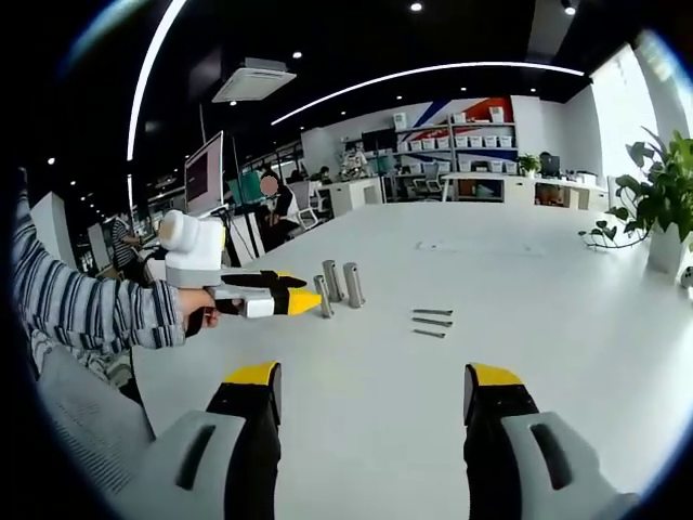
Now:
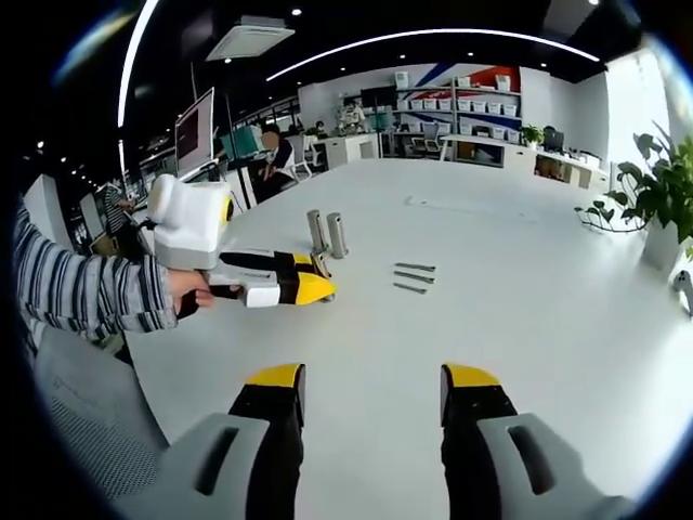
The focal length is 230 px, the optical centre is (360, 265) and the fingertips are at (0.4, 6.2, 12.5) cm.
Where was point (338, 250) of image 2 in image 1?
[355, 300]
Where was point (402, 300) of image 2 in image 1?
[422, 344]
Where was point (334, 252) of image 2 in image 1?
[350, 302]
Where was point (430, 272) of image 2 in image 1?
[447, 316]
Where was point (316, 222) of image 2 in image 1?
[332, 272]
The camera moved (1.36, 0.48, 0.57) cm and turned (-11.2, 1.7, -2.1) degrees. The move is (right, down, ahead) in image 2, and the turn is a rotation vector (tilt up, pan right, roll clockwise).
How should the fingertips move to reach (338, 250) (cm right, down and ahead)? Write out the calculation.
Same point in image 1: (355, 300)
Lens distortion: small
Without the rotation = (355, 300) rotated by (11.2, -1.7, 2.1) degrees = (348, 254)
Parallax in x = 348 − 338 = 10 px
Pixels from centre = 348 − 360 = -12 px
Depth = (focal length × move right − pixels from centre × move ahead) / parallax = (230 × 1.36 − (-12) × 0.57) / 10 = (312.8 − (-6.84)) / 10 = 319.64 / 10 = 32.0 cm
Right of the camera = (x − centre x) × depth / focal length = (338 − 360) × 32.0 / 230 = -3.1 cm
Down from the camera = (y − centre y) × depth / focal length = (250 − 265) × 32.0 / 230 = -2.1 cm
Offset = (right, down, depth) − fingertips = (-3.1, -2.1, 32.0) − (0.4, 6.2, 12.5) = (-3.5, -8.3, 19.5) cm
Between the fingers? no
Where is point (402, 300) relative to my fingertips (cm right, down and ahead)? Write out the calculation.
Same point in image 1: (422, 344)
Lens distortion: small
Without the rotation = (422, 344) rotated by (11.2, -1.7, 2.1) degrees = (410, 298)
Parallax in x = 410 − 402 = 8 px, too small to triangulate
Estimated depth ≈ 24.9 cm
Right of the camera ≈ 4.7 cm
Down from the camera ≈ 3.9 cm
Offset = (right, down, depth) − fingertips = (4.7, 3.9, 24.9) − (0.4, 6.2, 12.5) = (4.3, -2.3, 12.4) cm
Between the fingers? no
